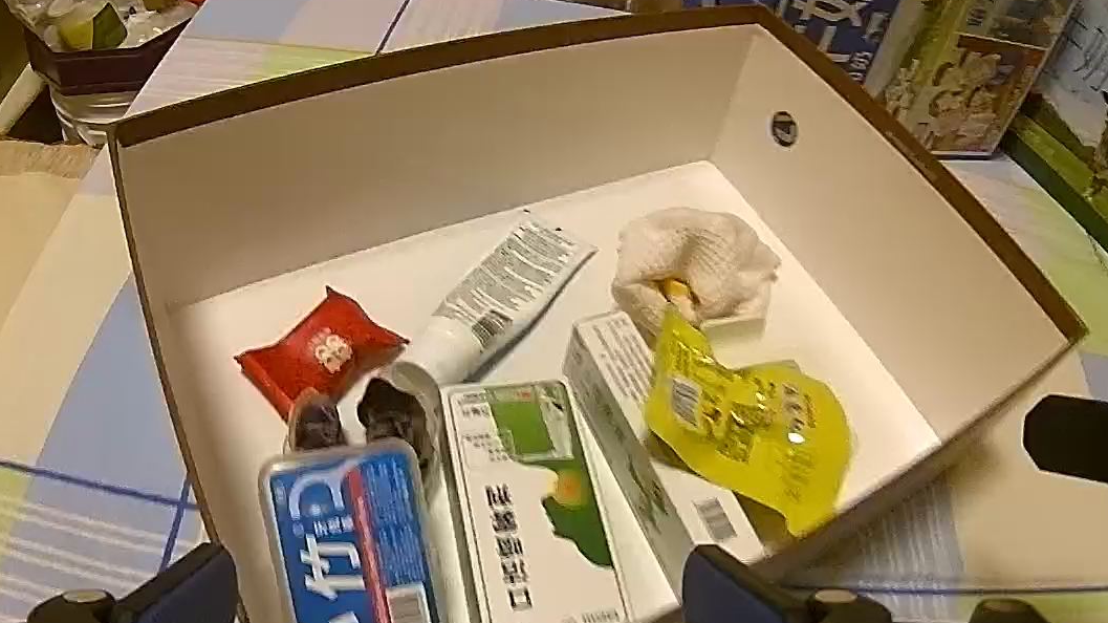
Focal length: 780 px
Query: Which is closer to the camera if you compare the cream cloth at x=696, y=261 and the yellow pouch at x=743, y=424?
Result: It's the yellow pouch.
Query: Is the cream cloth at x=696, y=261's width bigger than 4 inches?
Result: no
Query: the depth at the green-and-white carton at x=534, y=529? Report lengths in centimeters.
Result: Looks like 28.5 centimeters.
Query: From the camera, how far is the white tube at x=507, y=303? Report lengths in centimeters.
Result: 37.0 centimeters or so.
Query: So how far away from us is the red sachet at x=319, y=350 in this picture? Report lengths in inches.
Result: Depth: 13.1 inches.
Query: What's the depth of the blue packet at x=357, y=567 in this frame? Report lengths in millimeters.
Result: About 254 millimeters.
